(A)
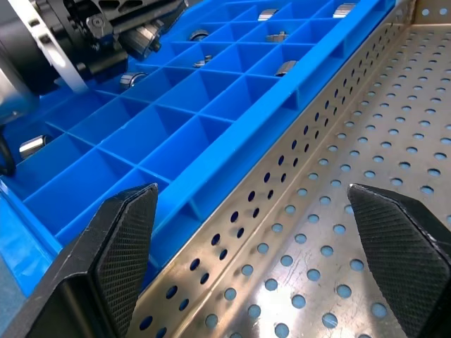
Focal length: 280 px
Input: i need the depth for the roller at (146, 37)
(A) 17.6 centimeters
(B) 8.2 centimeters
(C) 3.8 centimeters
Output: (A)
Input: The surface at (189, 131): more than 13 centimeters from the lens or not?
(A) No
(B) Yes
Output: (B)
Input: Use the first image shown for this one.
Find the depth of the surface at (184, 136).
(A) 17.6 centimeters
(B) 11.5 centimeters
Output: (A)
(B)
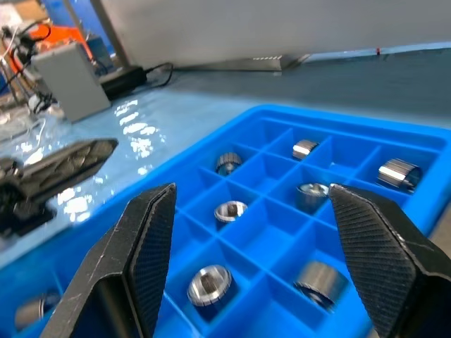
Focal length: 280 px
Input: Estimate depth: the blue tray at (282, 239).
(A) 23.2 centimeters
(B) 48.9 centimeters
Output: (A)
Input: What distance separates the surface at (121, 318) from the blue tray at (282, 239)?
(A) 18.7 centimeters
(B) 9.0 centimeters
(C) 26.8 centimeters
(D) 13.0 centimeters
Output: (A)
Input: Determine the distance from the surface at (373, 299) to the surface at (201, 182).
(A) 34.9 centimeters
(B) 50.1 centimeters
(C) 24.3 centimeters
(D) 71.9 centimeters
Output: (C)
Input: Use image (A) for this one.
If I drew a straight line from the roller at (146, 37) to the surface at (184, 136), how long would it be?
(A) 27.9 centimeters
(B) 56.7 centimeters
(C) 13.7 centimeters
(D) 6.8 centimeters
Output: (D)
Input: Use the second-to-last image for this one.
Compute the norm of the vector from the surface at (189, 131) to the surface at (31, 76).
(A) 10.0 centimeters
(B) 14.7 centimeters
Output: (A)
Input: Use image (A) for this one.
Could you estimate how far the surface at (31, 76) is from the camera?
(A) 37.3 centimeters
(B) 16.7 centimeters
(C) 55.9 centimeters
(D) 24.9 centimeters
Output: (B)
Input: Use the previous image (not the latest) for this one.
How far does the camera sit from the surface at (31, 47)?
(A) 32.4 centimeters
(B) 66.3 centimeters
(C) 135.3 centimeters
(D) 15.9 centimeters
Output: (D)
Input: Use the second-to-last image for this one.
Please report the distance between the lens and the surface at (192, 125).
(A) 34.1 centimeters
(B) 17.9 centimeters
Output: (B)
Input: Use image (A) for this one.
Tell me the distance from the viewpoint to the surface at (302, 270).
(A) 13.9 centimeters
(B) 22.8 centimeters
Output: (A)
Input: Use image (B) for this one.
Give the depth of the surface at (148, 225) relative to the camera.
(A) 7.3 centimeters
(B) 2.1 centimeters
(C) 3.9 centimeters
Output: (A)
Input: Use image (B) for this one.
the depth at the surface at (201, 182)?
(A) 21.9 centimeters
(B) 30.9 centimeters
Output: (B)
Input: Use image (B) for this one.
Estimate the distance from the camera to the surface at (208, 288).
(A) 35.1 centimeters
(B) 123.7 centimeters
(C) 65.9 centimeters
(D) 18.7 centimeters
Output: (D)
